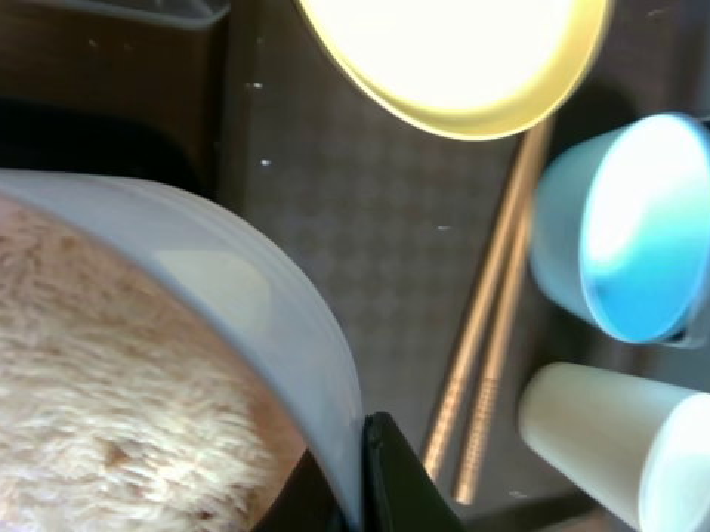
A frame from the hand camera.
Query: How far away from the viewer does the point at 602,429 sit?
[a] 73.1 cm
[b] 23.6 cm
[c] 128.7 cm
[d] 41.6 cm
Result: b
Query: What's the camera depth reading for the point at 127,401?
[a] 10.6 cm
[b] 19.8 cm
Result: a
Query: Need the closer of the point at 108,379 and the point at 506,212 to the camera.
[a] the point at 506,212
[b] the point at 108,379
Result: b
Query: Could you check which is nearer to the camera, the point at 222,164 or the point at 703,458?
[a] the point at 222,164
[b] the point at 703,458
Result: a
